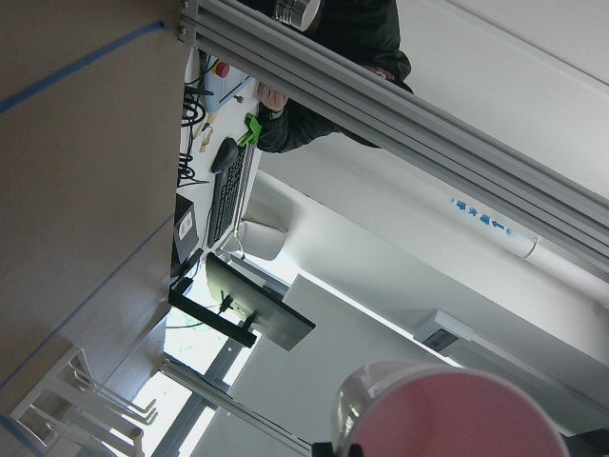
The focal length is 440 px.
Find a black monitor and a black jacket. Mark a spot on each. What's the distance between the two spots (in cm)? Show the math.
Black monitor: at (257, 305), depth ≈ 113.8 cm
Black jacket: at (358, 29), depth ≈ 117.7 cm
Offset in the image plane ≈ 77.4 cm
Depth offset = 117.7 − 113.8 = 3.9 cm
Straight-line distance = √(offset in the image plane² + depth offset²) = √(77.4² + 3.9²) = 77.5 cm
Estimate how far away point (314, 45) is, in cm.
47.1
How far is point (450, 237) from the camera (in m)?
2.525
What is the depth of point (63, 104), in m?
0.408
